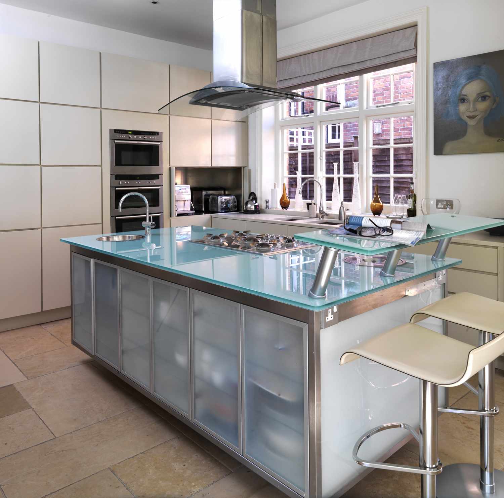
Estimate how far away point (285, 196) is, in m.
5.19
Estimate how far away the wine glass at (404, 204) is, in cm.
382.2
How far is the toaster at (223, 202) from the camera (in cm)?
551.6
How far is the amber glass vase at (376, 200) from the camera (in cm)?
420.3
